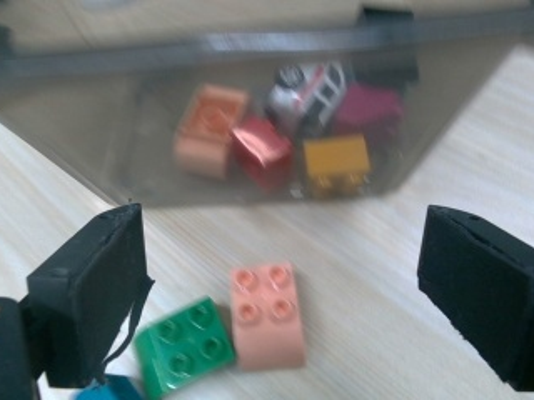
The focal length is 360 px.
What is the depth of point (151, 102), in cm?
13.1
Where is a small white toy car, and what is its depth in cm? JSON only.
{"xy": [309, 92], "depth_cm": 12.8}
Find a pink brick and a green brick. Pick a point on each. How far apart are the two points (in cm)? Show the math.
Pink brick: at (269, 315), depth ≈ 17.0 cm
Green brick: at (184, 345), depth ≈ 16.7 cm
Offset across the image ≈ 4.2 cm
Depth offset = 17.0 − 16.7 = 0.3 cm
Straight-line distance = √(offset across the image² + depth offset²) = √(4.2² + 0.3²) = 4.2 cm
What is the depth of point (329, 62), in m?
0.102
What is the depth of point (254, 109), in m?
0.135
